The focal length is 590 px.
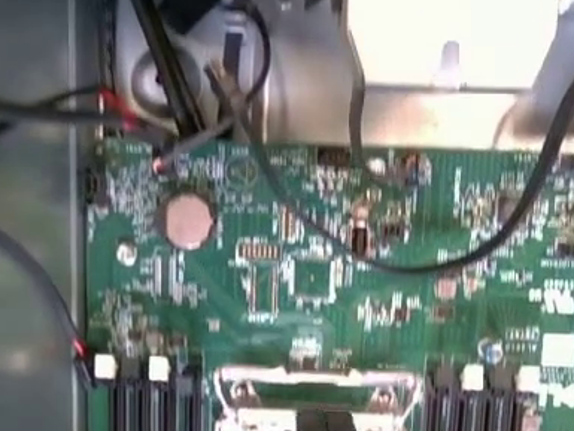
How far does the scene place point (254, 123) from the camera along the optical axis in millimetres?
241

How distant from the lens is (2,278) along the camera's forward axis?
0.564 ft

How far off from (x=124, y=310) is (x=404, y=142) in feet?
0.42

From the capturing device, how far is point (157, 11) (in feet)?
0.76

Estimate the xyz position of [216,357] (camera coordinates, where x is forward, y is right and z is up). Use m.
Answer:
(0.230, -0.028, -0.057)

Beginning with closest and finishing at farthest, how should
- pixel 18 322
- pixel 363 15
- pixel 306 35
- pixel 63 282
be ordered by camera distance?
pixel 363 15 → pixel 18 322 → pixel 63 282 → pixel 306 35

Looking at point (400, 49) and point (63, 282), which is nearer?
point (400, 49)

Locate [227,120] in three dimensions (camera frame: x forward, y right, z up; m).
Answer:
(0.200, -0.020, 0.032)

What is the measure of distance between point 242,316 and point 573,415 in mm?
137

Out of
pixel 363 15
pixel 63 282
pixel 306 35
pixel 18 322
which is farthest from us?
pixel 306 35

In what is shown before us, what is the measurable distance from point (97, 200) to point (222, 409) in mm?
96

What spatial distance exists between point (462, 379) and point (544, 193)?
77 millimetres

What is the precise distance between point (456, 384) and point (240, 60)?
5.97 inches

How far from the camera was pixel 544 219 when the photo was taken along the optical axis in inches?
8.79

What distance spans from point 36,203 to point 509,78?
0.15 m

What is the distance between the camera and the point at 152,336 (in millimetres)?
230

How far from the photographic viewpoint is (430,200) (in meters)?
0.23

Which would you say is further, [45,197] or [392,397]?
[392,397]

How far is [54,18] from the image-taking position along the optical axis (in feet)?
0.68

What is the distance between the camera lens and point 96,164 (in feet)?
0.75

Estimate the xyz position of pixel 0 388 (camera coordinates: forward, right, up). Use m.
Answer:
(0.170, -0.086, -0.052)

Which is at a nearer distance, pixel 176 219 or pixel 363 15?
pixel 363 15

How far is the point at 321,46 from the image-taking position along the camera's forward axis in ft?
0.78
